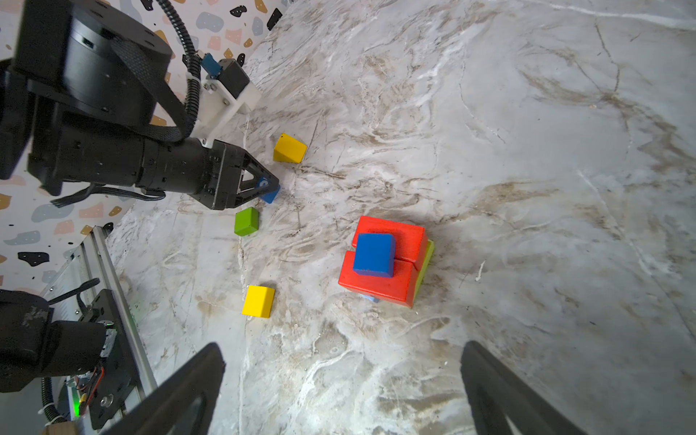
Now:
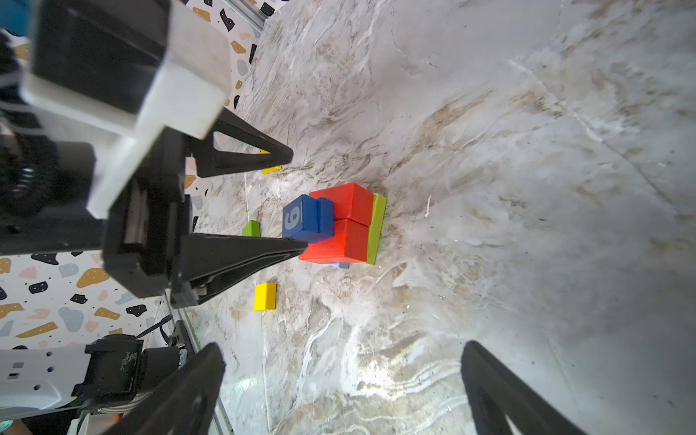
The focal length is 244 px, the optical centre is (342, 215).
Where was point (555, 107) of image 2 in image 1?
[614, 230]
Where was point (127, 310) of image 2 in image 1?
[20, 255]
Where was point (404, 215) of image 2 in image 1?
[452, 270]
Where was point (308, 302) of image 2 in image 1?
[318, 324]
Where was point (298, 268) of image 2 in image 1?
[309, 282]
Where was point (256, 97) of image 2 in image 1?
[273, 69]
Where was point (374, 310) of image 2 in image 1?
[404, 355]
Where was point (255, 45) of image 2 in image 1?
[279, 11]
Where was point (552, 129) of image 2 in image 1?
[610, 247]
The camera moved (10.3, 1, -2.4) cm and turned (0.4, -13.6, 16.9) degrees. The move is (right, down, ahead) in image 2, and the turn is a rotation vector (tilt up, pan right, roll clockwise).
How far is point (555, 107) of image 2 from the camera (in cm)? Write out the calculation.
In image 1: (614, 230)
Lens distortion: small
Corrected for the turn = (614, 230) rotated by (-0.4, 13.6, -16.9) degrees = (783, 115)
Shift in x = 783 - 555 = 228 px
Pixels from centre = 783 - 342 = 441 px
Depth = (focal length × move right - pixels from centre × move ahead) / shift = (244 × 10.3 - 441 × (-2.4)) / 228 = (2513.2 - (-1058.4)) / 228 = 3571.6 / 228 = 15.7 cm
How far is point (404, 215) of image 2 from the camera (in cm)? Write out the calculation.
In image 1: (452, 270)
Lens distortion: small
Corrected for the turn = (452, 270) rotated by (-0.4, 13.6, -16.9) degrees = (546, 231)
Shift in x = 546 - 404 = 142 px
Pixels from centre = 546 - 342 = 204 px
Depth = (focal length × move right - pixels from centre × move ahead) / shift = (244 × 10.3 - 204 × (-2.4)) / 142 = (2513.2 - (-489.6)) / 142 = 3002.8 / 142 = 21.1 cm
